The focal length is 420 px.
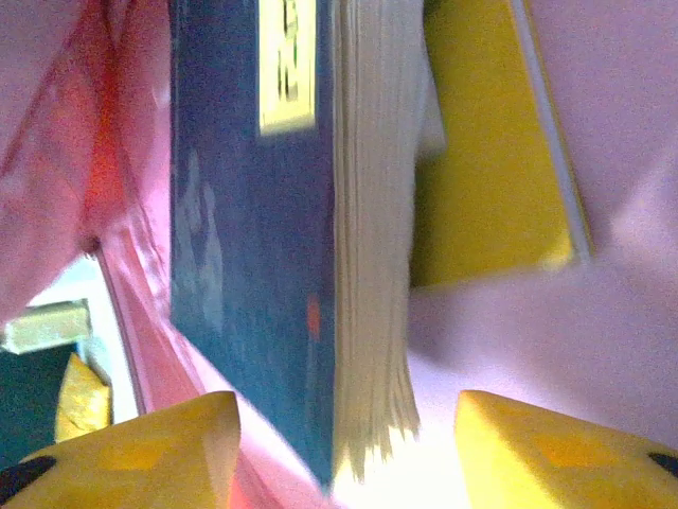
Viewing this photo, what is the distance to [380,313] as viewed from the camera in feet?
0.29

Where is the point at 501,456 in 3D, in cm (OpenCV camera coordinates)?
(2.6, 3.2, 6.8)

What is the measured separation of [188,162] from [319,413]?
0.348ft

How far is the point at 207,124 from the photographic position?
13.5 centimetres

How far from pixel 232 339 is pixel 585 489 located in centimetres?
10.0

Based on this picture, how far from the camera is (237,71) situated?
0.368ft

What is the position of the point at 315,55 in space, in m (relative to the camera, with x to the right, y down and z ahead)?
(-0.005, -0.040, 0.081)

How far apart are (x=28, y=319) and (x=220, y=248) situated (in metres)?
0.49

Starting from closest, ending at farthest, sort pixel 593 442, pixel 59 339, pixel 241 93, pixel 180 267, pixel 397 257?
pixel 593 442
pixel 397 257
pixel 241 93
pixel 180 267
pixel 59 339

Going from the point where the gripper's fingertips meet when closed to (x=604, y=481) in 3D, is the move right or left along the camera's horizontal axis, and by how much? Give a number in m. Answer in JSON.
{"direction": "right", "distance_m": 0.036}

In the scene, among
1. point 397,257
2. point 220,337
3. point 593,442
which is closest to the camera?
point 593,442

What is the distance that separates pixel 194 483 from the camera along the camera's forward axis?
66mm

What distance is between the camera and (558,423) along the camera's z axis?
73 mm

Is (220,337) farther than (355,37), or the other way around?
(220,337)

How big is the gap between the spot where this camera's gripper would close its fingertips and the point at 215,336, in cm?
6.7

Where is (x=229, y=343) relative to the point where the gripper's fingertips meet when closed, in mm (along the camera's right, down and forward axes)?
(-37, -8, 39)

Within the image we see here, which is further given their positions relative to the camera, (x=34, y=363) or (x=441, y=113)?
(x=34, y=363)

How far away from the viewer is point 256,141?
0.349 feet

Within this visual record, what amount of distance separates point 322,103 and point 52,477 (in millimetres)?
75

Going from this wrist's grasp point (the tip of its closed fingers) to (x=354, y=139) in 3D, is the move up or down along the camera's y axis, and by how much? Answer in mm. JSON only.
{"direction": "up", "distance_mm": 57}

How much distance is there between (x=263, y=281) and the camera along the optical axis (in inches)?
4.31

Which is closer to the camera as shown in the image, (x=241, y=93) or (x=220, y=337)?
(x=241, y=93)

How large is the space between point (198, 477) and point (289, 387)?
36 mm

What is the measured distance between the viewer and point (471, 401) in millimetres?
83

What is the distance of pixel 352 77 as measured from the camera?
7.8cm

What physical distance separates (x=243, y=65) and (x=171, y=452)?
93 millimetres

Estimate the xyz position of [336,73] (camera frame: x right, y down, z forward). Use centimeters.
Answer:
(-0.1, -3.5, 7.7)
